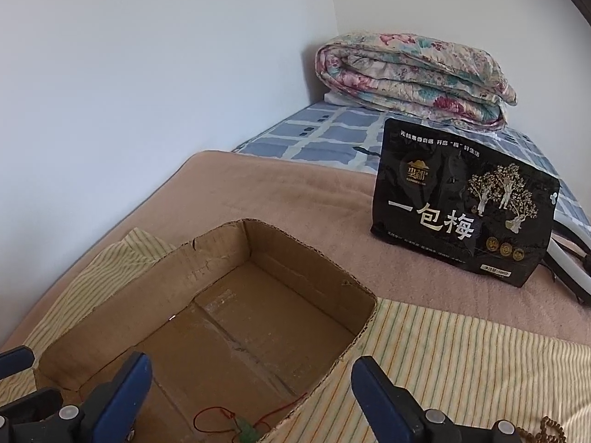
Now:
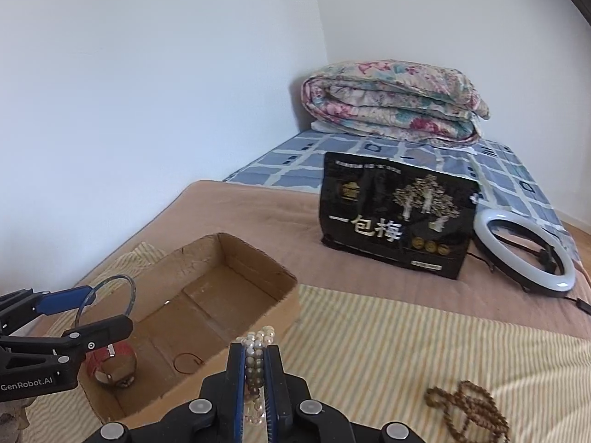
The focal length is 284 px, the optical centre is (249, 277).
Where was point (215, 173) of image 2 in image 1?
[222, 144]
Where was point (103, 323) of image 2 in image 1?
moved
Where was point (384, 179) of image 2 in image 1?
[459, 162]
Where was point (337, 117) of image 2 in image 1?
[355, 89]
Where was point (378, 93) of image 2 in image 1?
[400, 67]
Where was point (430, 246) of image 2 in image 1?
[505, 249]
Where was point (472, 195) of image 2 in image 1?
[553, 194]
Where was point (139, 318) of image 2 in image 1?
[134, 342]
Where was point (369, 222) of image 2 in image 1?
[438, 213]
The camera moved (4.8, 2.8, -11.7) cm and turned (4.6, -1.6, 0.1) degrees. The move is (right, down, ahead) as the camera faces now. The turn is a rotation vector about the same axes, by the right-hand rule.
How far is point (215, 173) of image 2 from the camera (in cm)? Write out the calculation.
In image 1: (222, 144)
Lens distortion: too large to triangulate
Depth by eye: about 76.7 cm
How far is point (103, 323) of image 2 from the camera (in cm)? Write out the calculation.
In image 1: it moved, so can't triangulate
Depth by eye: about 17.5 cm
